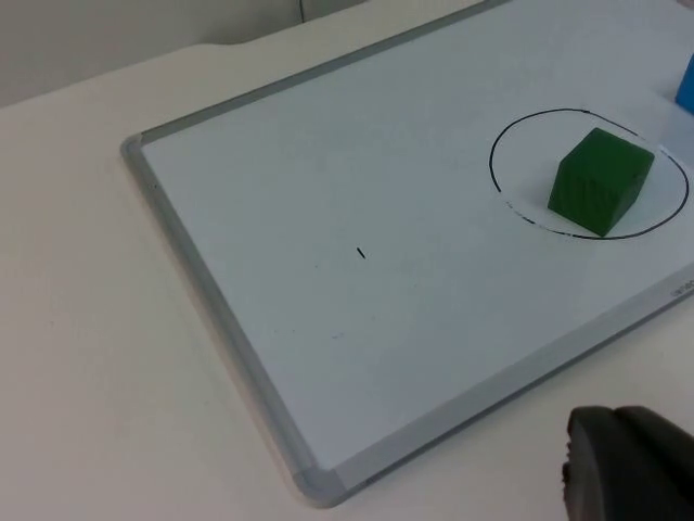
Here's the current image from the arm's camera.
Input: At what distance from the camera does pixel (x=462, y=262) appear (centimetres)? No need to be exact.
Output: Around 49 centimetres
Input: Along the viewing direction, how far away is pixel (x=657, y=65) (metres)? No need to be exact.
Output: Around 0.63 metres
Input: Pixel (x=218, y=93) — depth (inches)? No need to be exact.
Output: Around 26 inches
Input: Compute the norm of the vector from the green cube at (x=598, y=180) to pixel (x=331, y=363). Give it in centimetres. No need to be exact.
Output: Around 23 centimetres
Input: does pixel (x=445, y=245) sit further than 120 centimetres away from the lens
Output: No
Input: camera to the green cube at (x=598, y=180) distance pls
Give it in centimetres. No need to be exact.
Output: Around 47 centimetres
